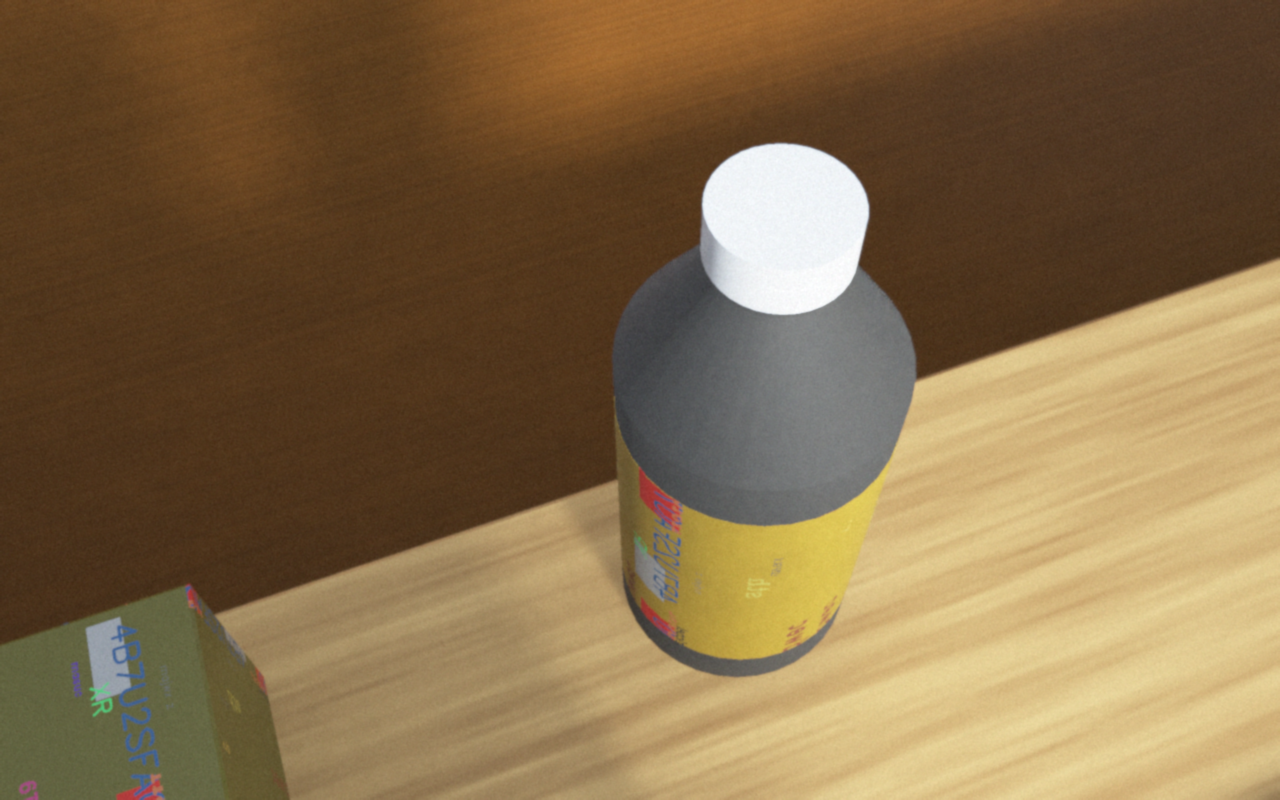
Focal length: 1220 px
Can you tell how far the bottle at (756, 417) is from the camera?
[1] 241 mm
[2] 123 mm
[1] 241 mm
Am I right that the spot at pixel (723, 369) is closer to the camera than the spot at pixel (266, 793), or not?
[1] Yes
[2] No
[1] Yes
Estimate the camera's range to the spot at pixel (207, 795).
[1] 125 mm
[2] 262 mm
[2] 262 mm
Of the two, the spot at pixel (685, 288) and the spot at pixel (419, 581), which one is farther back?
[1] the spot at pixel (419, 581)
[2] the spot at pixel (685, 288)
[1] the spot at pixel (419, 581)
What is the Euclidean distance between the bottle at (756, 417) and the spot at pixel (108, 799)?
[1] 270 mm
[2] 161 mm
[2] 161 mm
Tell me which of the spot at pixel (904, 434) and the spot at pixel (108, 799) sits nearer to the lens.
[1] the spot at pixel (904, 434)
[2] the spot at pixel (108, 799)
[2] the spot at pixel (108, 799)
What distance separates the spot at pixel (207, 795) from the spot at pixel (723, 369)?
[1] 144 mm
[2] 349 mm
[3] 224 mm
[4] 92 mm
[1] 144 mm
